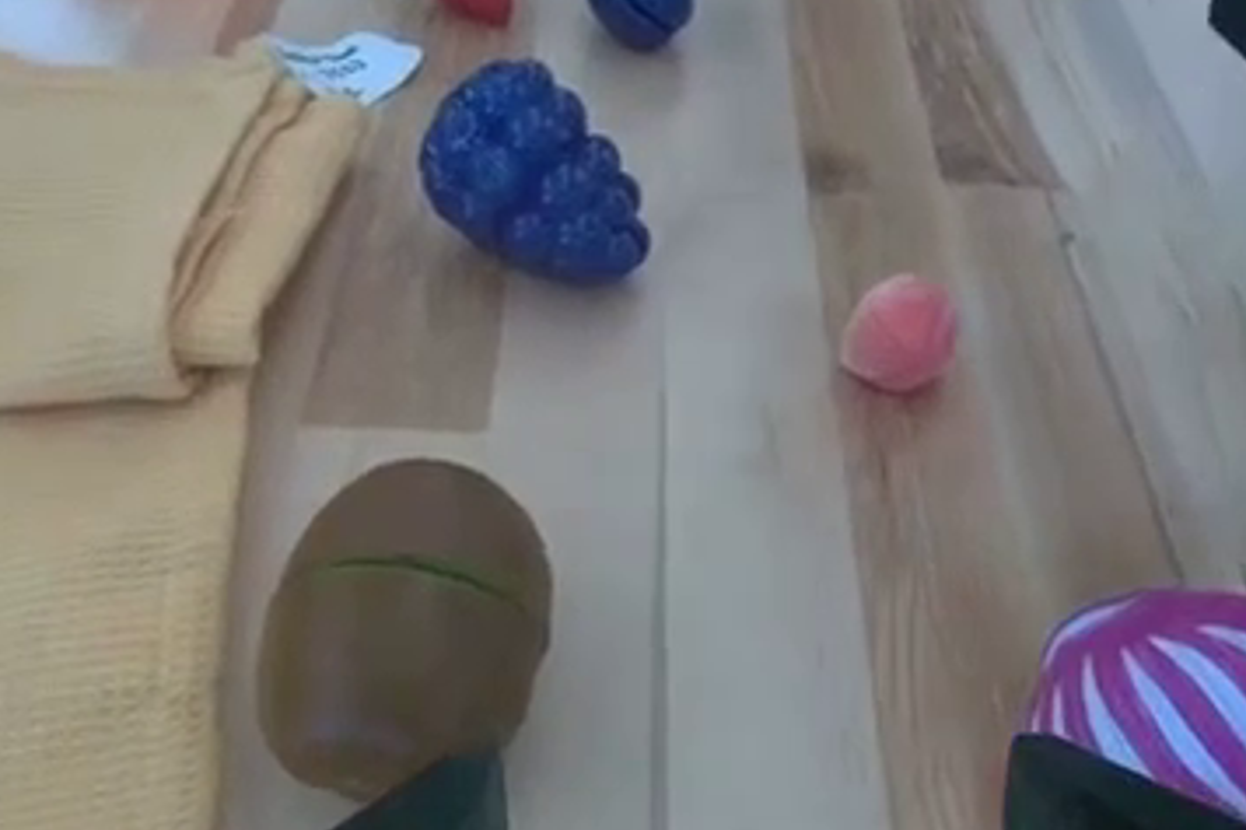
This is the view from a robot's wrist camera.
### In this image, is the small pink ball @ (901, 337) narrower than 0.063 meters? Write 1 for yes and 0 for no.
1

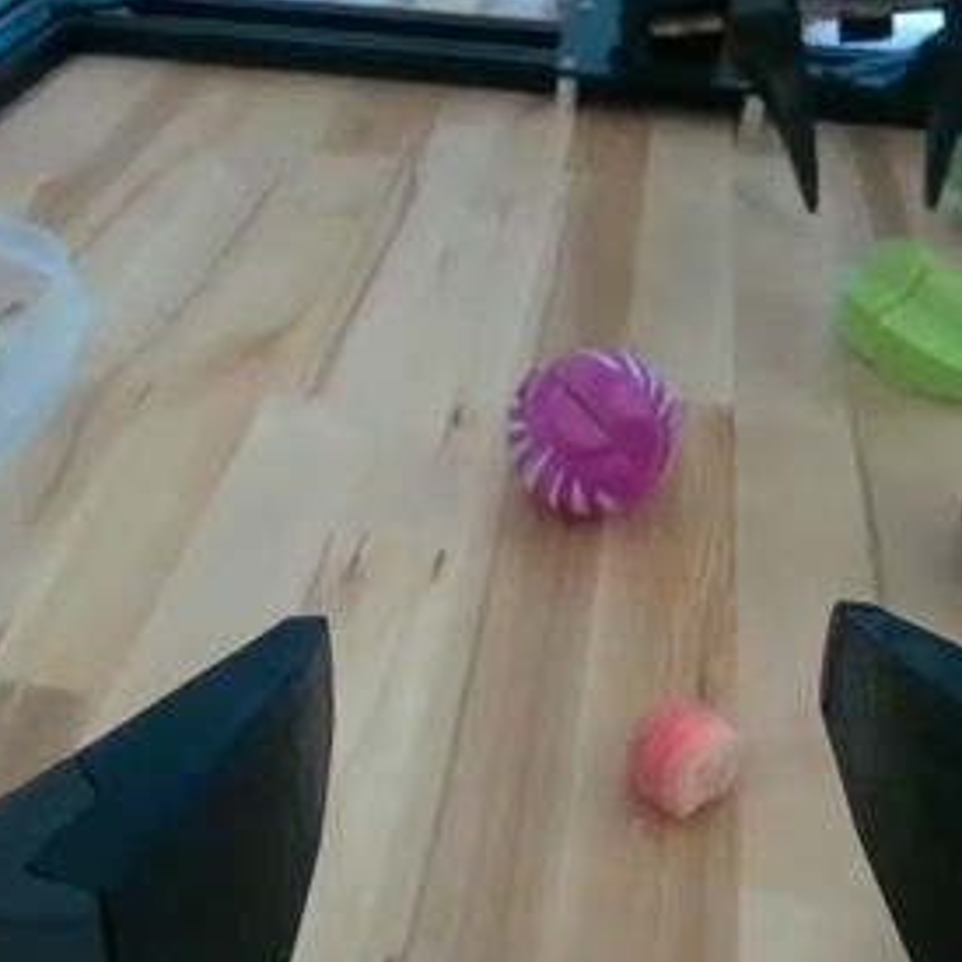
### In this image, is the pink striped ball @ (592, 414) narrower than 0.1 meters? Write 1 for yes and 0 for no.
1

